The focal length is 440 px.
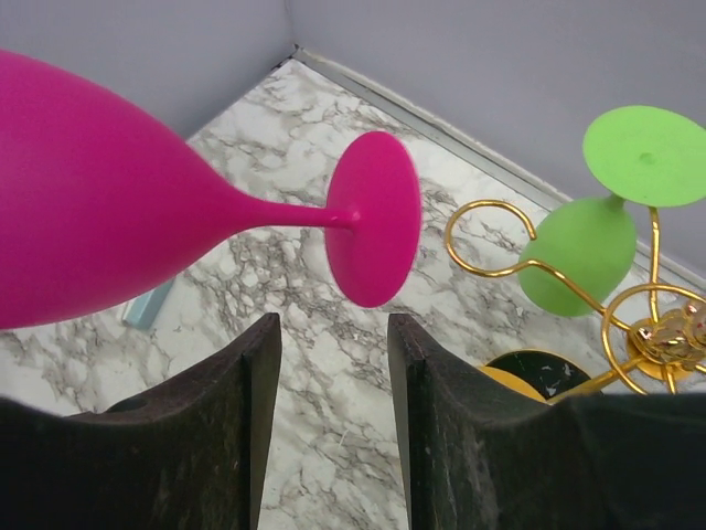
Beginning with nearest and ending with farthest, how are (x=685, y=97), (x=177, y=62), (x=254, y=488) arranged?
(x=254, y=488), (x=685, y=97), (x=177, y=62)

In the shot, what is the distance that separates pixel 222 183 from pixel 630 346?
0.726 feet

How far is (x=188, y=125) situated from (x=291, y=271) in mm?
365

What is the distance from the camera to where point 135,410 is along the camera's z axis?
0.070m

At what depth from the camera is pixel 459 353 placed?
20.64 inches

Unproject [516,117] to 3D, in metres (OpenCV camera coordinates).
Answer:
(0.217, -0.200, 0.579)

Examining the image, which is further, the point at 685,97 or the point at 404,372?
the point at 685,97

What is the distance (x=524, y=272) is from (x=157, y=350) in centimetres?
47.0

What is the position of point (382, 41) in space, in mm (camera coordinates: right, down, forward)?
(42, -347, 665)

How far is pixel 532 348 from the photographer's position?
51.6 cm

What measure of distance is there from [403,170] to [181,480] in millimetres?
128

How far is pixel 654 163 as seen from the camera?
0.255 m

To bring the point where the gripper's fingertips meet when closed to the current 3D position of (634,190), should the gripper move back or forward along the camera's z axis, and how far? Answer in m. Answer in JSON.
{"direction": "forward", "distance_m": 0.098}

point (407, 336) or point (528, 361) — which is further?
point (528, 361)

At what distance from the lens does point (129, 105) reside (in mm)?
125

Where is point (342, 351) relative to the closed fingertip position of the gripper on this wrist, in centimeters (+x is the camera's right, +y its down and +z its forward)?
(-0.9, 8.7, 39.5)

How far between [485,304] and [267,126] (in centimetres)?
46.2

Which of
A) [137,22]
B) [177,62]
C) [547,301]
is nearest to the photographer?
[547,301]

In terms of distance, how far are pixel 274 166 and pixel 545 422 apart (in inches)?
27.28

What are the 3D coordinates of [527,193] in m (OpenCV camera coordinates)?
(0.245, -0.104, 0.614)

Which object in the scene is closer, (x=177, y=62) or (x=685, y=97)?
(x=685, y=97)

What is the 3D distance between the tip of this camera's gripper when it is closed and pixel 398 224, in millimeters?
43

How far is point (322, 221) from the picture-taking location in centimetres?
17.4

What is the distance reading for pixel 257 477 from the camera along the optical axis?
104mm

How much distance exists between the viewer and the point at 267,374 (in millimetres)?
115

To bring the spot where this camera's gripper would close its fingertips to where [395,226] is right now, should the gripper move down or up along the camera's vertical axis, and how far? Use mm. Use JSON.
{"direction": "up", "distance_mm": 33}

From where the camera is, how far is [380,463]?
0.482 metres
